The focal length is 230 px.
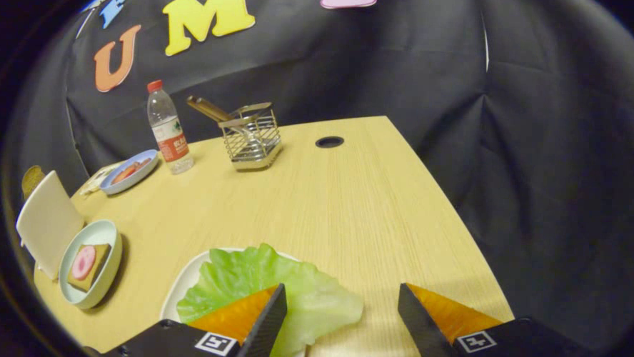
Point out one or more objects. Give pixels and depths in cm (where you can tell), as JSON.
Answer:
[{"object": "white toaster", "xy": [48, 219]}, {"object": "tabletop", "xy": [338, 210], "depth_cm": 26.7}, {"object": "leafy greens", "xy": [263, 281]}, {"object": "plate", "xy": [106, 239]}]

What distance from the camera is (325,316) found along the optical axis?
0.126 m

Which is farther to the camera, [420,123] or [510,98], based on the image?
[420,123]

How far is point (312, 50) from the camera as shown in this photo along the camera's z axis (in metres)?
0.593

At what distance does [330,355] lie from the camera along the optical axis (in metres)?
0.108

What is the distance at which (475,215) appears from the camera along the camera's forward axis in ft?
2.263

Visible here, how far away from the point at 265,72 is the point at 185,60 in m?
0.323

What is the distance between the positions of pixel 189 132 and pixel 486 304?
91.9 cm

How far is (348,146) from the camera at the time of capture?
43.2cm

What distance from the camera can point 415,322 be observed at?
0.317 feet

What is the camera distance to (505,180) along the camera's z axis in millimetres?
516

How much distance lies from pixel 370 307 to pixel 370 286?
2.2cm

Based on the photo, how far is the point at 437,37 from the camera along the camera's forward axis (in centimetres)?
49.9

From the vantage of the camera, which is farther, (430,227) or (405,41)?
(405,41)

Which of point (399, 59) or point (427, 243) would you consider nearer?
point (427, 243)

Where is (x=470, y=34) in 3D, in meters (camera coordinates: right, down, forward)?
(0.452, -0.531, 0.449)

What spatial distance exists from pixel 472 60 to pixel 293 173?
0.676 m

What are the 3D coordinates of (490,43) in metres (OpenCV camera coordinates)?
(0.496, -0.480, 0.411)
